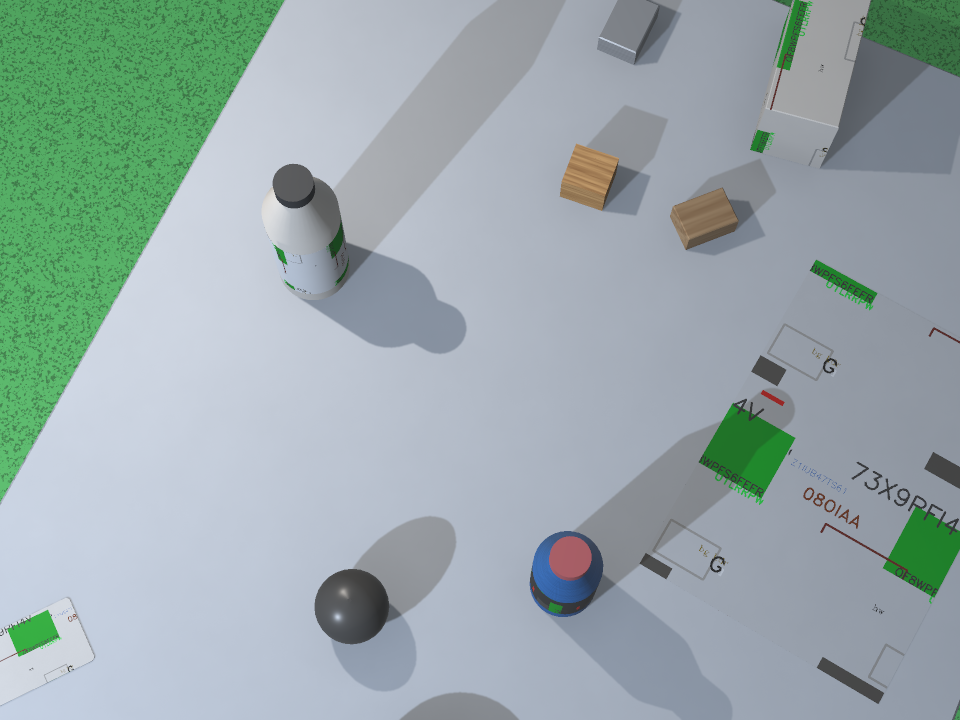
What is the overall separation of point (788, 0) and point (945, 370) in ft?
3.093

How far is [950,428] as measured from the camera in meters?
1.370

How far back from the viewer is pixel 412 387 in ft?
4.523

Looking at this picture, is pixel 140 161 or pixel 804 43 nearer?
pixel 804 43

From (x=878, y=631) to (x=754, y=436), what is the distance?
0.179 meters

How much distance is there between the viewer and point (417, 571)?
52.53 inches

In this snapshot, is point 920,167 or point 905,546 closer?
point 905,546

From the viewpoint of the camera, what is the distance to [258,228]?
1.419 meters

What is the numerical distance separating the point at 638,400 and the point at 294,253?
30.2cm

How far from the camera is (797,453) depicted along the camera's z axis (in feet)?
4.473

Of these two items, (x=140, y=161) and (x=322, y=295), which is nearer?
(x=322, y=295)

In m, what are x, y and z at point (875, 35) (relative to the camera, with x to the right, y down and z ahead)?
(0.507, -0.416, 2.186)

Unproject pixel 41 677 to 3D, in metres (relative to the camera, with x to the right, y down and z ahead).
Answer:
(-0.336, 0.243, 1.308)

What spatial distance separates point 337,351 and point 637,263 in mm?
258

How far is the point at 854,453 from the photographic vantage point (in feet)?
4.473

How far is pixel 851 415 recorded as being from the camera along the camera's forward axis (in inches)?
54.05

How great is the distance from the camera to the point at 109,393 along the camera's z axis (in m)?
1.376

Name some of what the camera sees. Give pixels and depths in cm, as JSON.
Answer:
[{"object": "bottle", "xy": [565, 573], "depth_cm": 122.0}, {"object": "ball", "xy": [351, 606], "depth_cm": 126.9}]
